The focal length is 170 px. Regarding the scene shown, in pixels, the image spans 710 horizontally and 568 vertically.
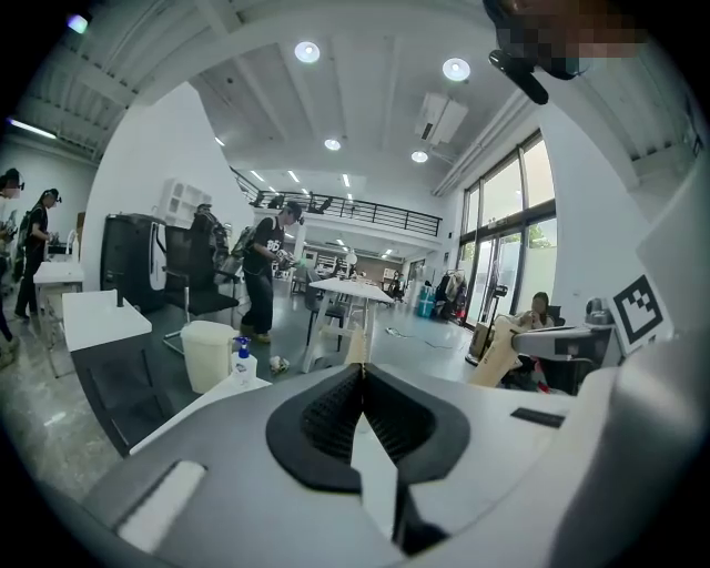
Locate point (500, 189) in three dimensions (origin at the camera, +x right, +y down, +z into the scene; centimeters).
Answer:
(355.6, -230.2, 306.5)

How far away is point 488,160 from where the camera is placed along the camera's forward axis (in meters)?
3.070

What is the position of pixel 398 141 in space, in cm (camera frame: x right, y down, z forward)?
(134.4, -451.6, 436.4)

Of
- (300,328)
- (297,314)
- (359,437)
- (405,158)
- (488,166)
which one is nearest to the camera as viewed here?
(359,437)

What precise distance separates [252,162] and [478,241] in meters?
8.657

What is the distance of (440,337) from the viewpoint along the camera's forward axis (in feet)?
9.177

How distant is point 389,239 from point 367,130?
3.798 metres

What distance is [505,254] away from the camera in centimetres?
290.4

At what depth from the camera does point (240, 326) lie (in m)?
1.642

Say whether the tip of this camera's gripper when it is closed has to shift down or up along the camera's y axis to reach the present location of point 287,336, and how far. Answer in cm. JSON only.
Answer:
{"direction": "down", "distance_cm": 57.5}

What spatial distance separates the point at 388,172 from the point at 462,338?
228.91 inches

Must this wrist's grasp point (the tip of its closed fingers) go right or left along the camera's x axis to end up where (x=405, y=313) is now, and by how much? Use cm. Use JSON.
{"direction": "right", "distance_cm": 131.1}

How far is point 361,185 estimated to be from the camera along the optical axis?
608.2 cm

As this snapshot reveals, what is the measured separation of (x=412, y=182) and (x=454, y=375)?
20.592ft

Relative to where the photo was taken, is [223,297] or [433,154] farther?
[433,154]

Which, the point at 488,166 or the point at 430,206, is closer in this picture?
the point at 488,166

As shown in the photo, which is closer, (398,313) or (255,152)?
(398,313)

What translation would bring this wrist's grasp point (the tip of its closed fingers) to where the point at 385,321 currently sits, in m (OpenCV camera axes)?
(0.574, 0.741, 3.215)

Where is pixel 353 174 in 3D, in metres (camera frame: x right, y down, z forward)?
(-0.130, -4.032, 5.660)

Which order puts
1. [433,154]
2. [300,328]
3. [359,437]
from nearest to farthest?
[359,437]
[300,328]
[433,154]

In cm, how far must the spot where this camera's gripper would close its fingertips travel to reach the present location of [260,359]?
150.5

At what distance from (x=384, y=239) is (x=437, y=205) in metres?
2.516

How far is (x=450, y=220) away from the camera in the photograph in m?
5.026

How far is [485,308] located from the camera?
3279 millimetres

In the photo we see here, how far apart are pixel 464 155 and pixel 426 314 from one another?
453.3cm

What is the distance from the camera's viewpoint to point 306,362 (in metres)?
1.217

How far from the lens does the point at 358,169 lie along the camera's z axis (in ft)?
18.167
